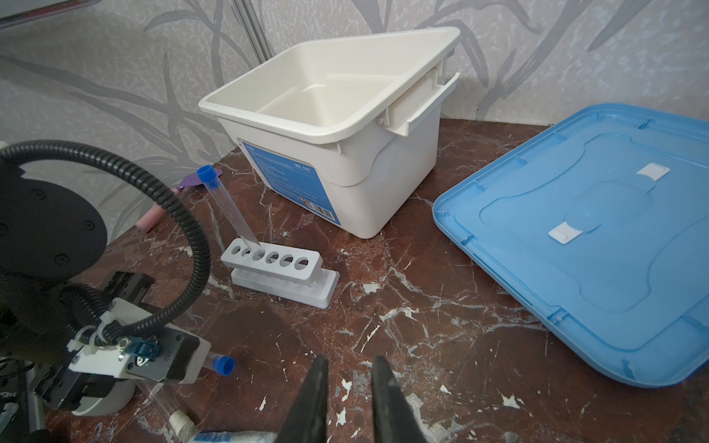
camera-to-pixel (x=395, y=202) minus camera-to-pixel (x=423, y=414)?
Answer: approximately 13.5 cm
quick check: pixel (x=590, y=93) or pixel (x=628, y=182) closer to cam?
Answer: pixel (x=628, y=182)
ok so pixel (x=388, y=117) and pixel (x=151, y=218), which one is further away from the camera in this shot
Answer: pixel (x=151, y=218)
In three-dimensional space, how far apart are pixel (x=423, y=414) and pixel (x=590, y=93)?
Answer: approximately 48.5 cm
